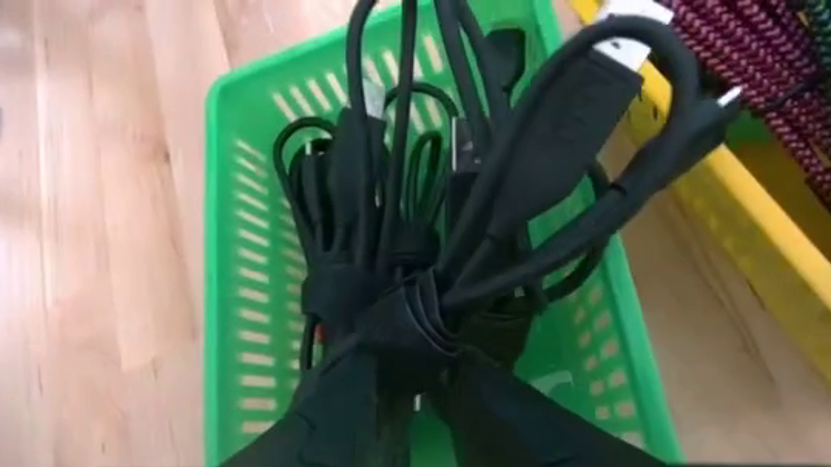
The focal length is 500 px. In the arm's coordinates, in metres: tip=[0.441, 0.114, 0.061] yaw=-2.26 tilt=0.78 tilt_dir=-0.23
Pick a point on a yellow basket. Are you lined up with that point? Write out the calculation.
Yellow basket: pixel (779, 248)
Where the gripper would land if lowered straight down: (414, 366)
Gap right in the image ≈ 0.072 m
Gap up in the image ≈ 0.020 m
Image right, in the arm's axes = (cos(yaw), sin(yaw)) = (cos(-2.26), sin(-2.26)) = (-0.636, -0.772)
Image up, in the arm's axes = (-sin(yaw), cos(yaw)) = (0.772, -0.636)
Move = gap right * image right + gap up * image up = 0.072 * (-0.636, -0.772) + 0.020 * (0.772, -0.636) = (-0.030, -0.068) m
Target = tip + move = (0.441, 0.114) + (-0.030, -0.068) = (0.411, 0.046) m
Length of the move = sqrt((-0.030)^2 + (-0.068)^2) = 0.074 m
Lined up (within 0.02 m)? 0.074 >= 0.02, so no
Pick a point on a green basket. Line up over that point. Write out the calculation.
Green basket: pixel (588, 362)
Where the gripper would land if lowered straight down: (414, 366)
Gap right in the image ≈ 0.035 m
Gap up in the image ≈ 0.005 m
Image right, in the arm's axes = (cos(yaw), sin(yaw)) = (cos(-2.26), sin(-2.26)) = (-0.636, -0.772)
Image up, in the arm's axes = (-sin(yaw), cos(yaw)) = (0.772, -0.636)
Move = gap right * image right + gap up * image up = 0.035 * (-0.636, -0.772) + 0.005 * (0.772, -0.636) = (-0.018, -0.030) m
Target = tip + move = (0.441, 0.114) + (-0.018, -0.030) = (0.423, 0.084) m
Length of the move = sqrt((-0.018)^2 + (-0.030)^2) = 0.035 m
Lined up to begin with (within 0.02 m)? 0.035 >= 0.02, so no
